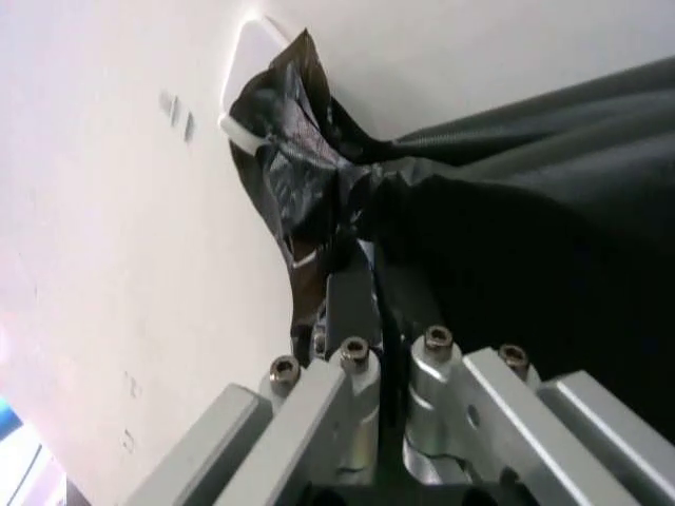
Given pixel (469,152) and the white wall hook seen at (249,42), the farther one from the lens is the white wall hook seen at (249,42).
The camera is separated from pixel (66,445) by 62.4cm.
Measured from the camera, pixel (85,156) is 29.8cm away.
When pixel (632,56) and pixel (81,354) are compared by distance to the camera, the closer is pixel (632,56).
In this image, the depth of pixel (442,222) is roughly 13.1cm.
The camera is separated from pixel (551,95) by 13.2cm.
